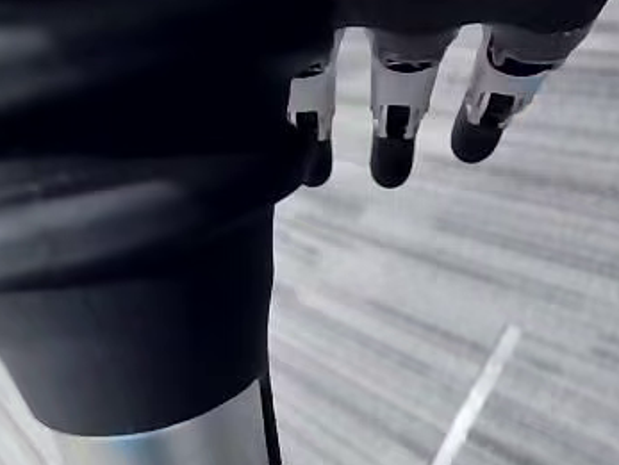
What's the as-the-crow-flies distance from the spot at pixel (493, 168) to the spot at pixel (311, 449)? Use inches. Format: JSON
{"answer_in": 15.7}
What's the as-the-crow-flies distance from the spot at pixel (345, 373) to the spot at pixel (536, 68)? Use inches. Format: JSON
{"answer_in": 21.8}
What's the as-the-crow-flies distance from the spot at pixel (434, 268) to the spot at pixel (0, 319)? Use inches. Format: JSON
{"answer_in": 23.8}
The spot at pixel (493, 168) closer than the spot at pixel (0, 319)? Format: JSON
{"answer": false}
